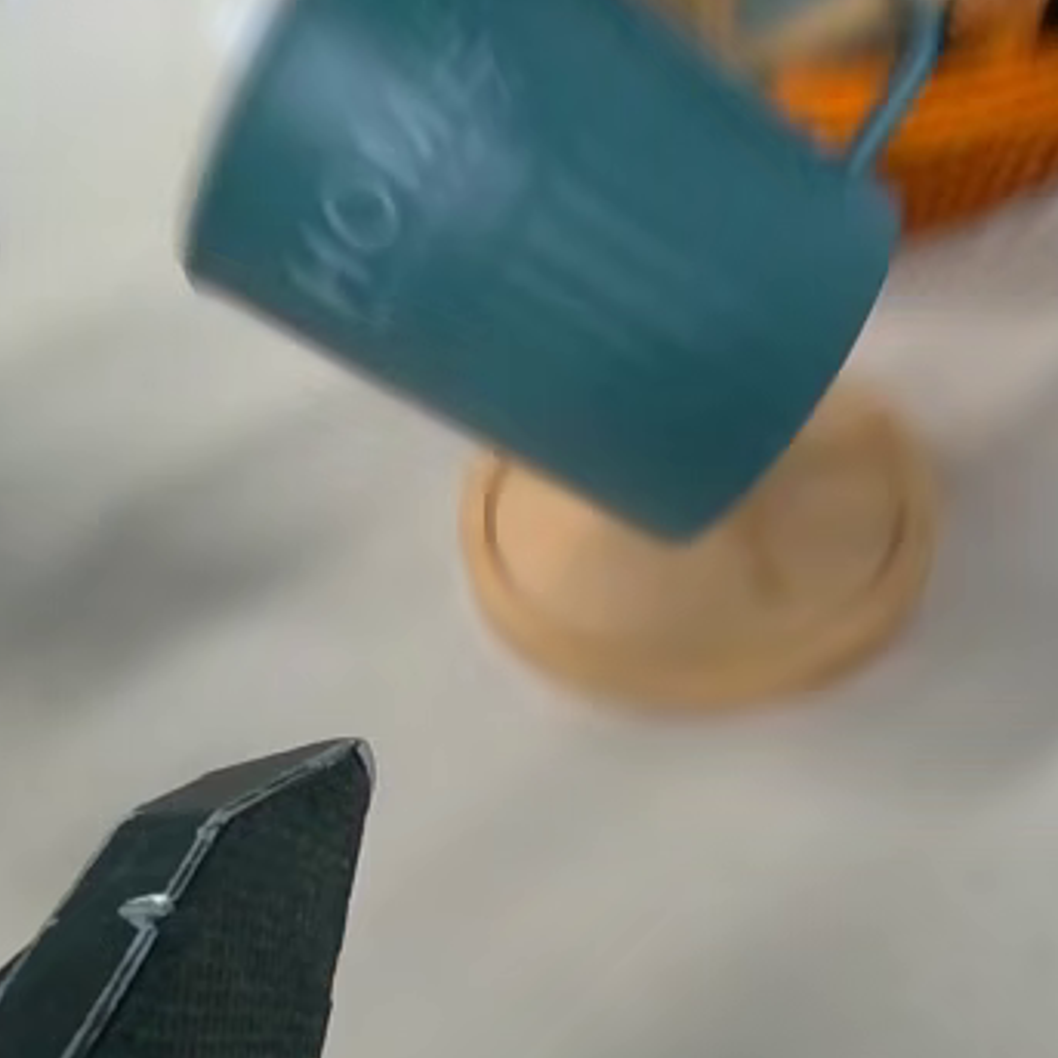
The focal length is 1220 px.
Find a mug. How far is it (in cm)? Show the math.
Pixel: (535, 226)
Edges: (279, 13), (867, 307)
Apparent size = √((867 - 279)² + (307 - 13)²) = 657 px
Actual size ≈ 9.6 cm
Distance from the camera = focal length × actual size / apparent size = 1220 × 9.6 / 657 = 17.8 cm
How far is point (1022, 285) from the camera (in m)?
0.356
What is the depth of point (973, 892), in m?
0.232
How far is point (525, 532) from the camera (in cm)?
29.8
